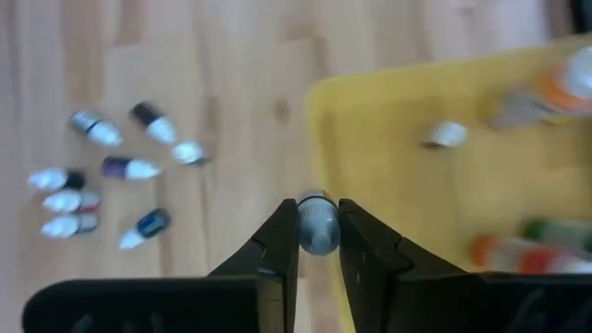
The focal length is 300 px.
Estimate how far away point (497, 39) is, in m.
0.279
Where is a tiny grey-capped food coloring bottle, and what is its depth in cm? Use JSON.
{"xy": [317, 208], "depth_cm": 10.0}
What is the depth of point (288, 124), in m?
0.281
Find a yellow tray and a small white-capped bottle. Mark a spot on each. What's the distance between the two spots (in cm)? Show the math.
Yellow tray: pixel (449, 193), depth ≈ 26.9 cm
Small white-capped bottle: pixel (67, 226), depth ≈ 24.7 cm
Offset in the image plane ≈ 32.9 cm
Depth offset = 26.9 − 24.7 = 2.2 cm
Straight-line distance = √(offset in the image plane² + depth offset²) = √(32.9² + 2.2²) = 33.0 cm
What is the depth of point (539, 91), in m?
0.205
